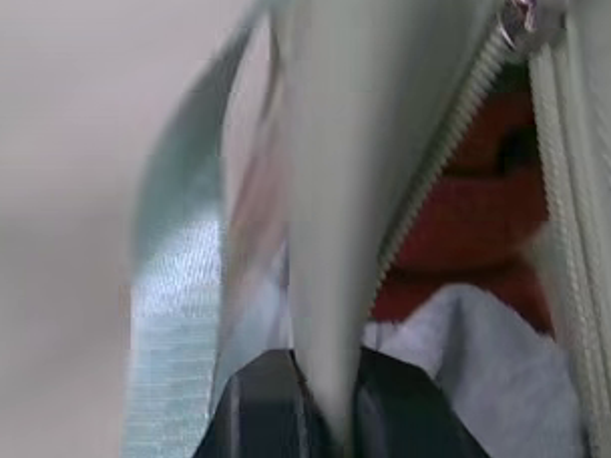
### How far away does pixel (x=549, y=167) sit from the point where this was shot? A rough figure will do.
4 in or so.

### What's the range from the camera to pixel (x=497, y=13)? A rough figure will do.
It's 4 in away.

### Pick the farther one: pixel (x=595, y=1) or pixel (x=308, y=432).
Pixel (x=595, y=1) is the farther one.

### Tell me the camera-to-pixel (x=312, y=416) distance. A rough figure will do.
Roughly 3 in.

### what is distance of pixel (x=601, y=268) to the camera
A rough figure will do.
Depth: 4 in.

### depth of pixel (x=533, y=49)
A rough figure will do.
Looks like 4 in.

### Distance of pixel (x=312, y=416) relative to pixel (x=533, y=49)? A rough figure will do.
Just about 2 in.

